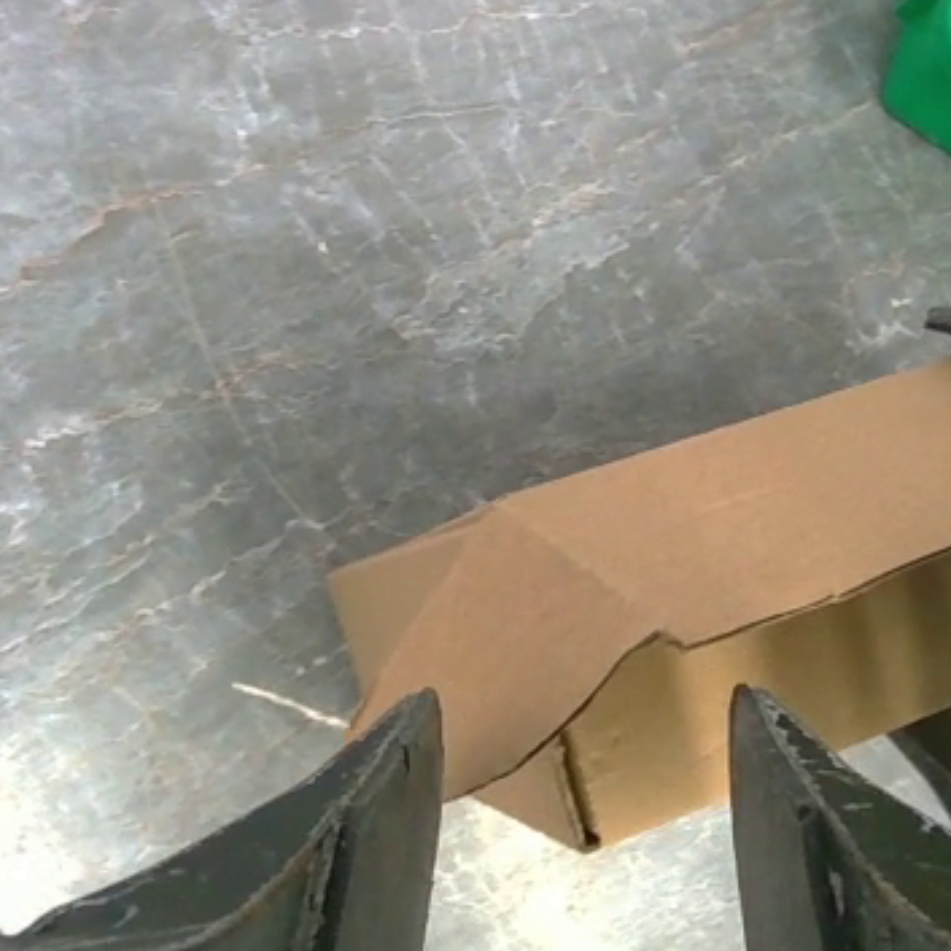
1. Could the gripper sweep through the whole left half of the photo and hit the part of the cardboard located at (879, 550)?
no
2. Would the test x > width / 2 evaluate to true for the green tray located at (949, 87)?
yes
